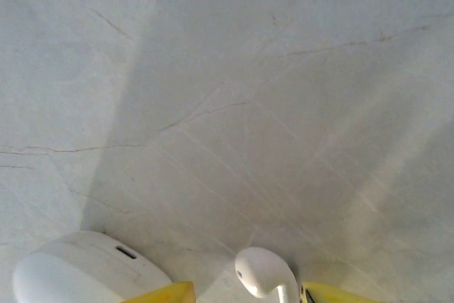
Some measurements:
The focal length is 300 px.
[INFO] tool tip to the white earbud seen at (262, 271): 10 mm
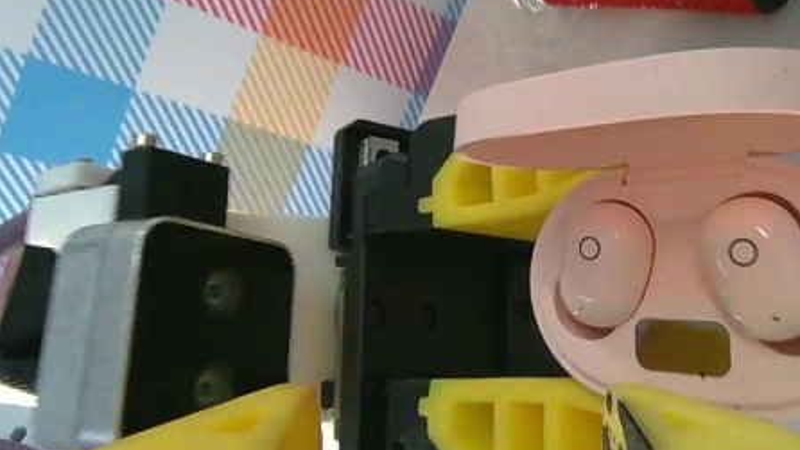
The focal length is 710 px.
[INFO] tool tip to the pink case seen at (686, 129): 48 mm
